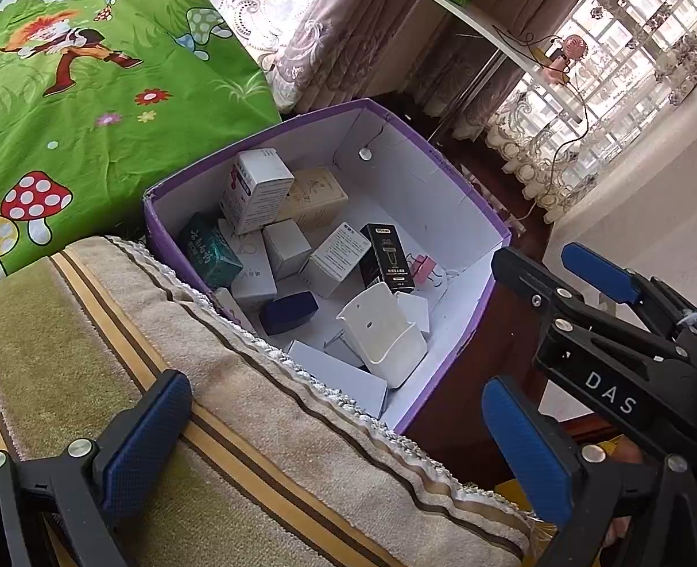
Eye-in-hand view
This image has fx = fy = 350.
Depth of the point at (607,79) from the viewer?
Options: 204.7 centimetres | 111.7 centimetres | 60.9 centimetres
111.7 centimetres
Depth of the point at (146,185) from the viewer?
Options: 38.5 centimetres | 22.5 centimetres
22.5 centimetres
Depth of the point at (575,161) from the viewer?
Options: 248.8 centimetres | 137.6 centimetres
137.6 centimetres
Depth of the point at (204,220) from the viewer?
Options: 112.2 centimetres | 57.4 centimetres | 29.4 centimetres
29.4 centimetres
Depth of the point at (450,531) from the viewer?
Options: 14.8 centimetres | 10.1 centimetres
10.1 centimetres
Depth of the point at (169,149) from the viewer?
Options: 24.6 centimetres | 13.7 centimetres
24.6 centimetres
